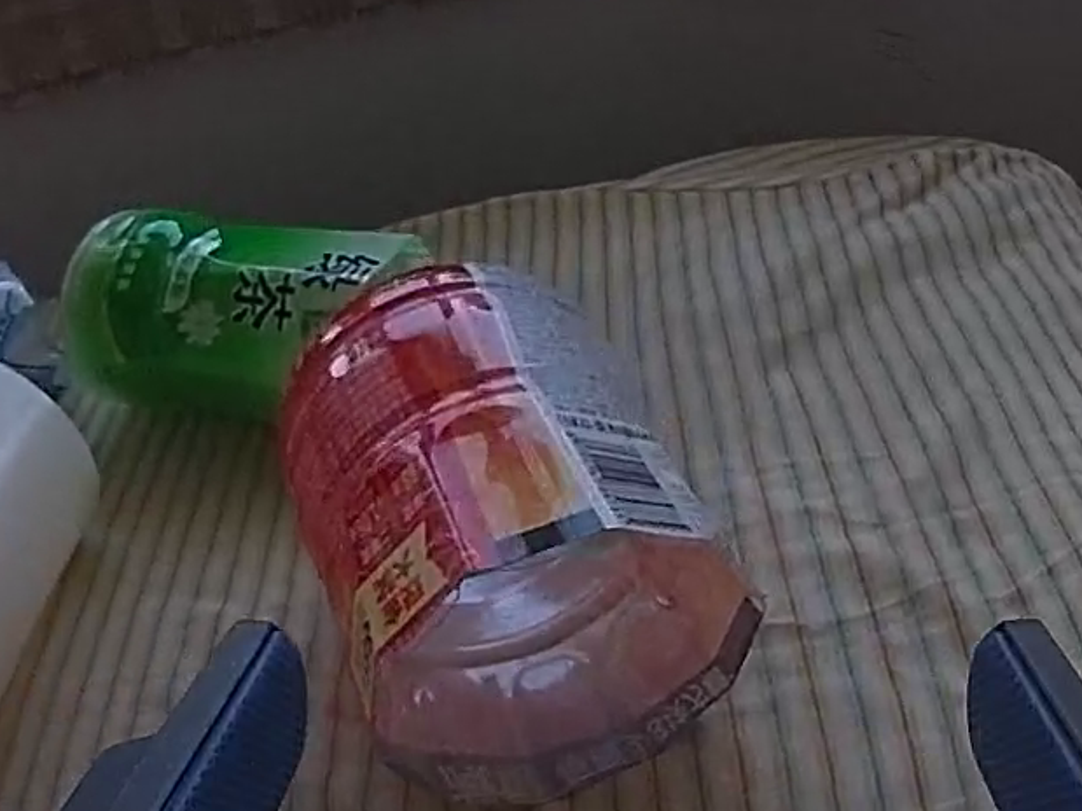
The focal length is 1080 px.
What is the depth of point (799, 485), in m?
0.283
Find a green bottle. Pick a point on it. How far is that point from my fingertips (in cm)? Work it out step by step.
Where the fingertips would meet: pixel (648, 648), depth ≈ 12.9 cm
Green bottle: pixel (187, 311), depth ≈ 29.9 cm
Ahead = object depth - fingertip depth = 29.9 - 12.9 = 17.0 cm
Right of the fingertips ≈ -13.4 cm
Down from the fingertips ≈ -4.8 cm
Total distance = √(ahead² + right² + down²) = √(17.0² + (-13.4)² + (-4.8)²) = 22.2 cm
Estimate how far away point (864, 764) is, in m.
0.213
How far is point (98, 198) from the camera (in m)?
0.496
